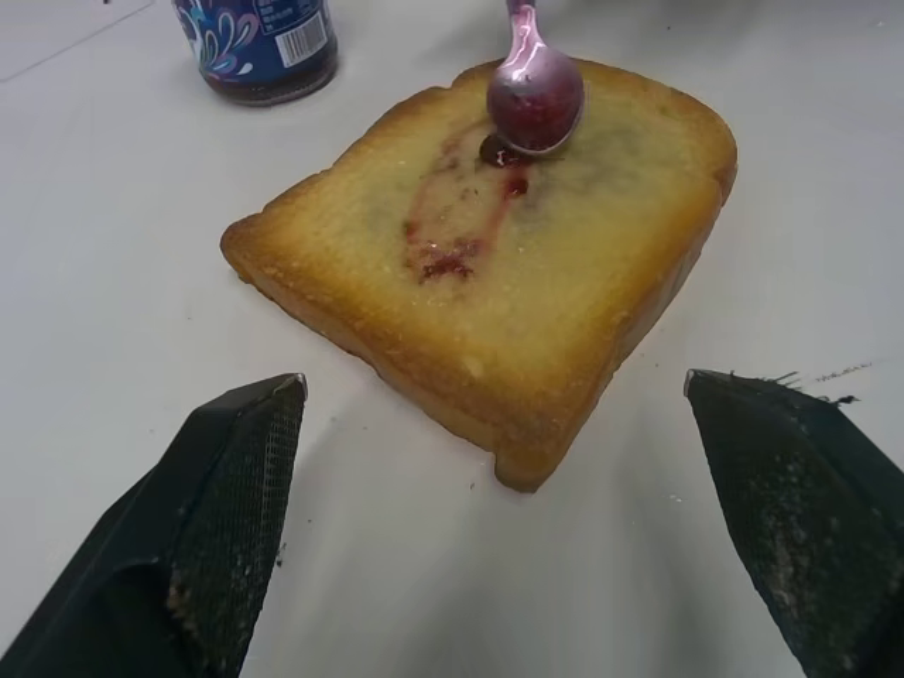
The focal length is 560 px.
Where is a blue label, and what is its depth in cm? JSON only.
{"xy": [246, 41], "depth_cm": 19.9}
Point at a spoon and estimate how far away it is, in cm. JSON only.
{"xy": [534, 95], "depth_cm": 14.9}
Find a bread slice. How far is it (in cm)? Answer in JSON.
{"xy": [495, 290], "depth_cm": 13.4}
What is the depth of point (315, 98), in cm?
22.4
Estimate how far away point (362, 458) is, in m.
0.134
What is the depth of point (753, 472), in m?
0.082
